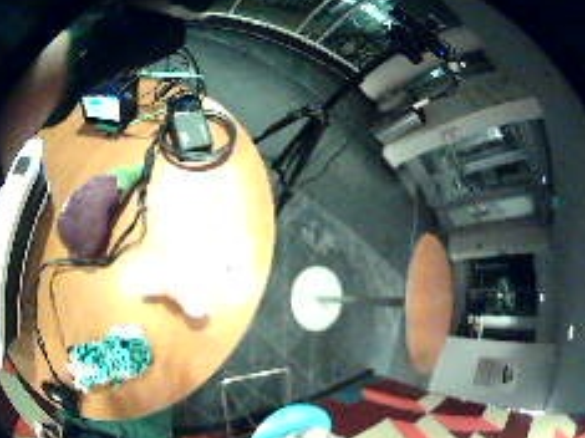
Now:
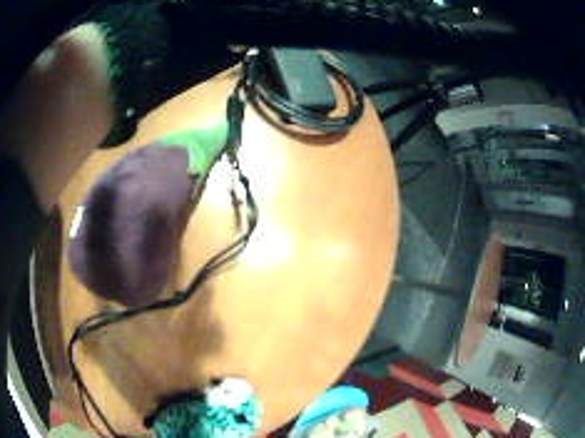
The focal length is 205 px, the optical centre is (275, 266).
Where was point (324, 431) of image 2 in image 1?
out of view
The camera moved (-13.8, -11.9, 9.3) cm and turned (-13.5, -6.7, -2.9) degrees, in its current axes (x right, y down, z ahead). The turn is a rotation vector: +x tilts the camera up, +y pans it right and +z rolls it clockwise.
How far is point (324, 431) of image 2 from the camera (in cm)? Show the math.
Same point in image 1: out of view, so can't triangulate
Depth by eye ≈ 68.1 cm
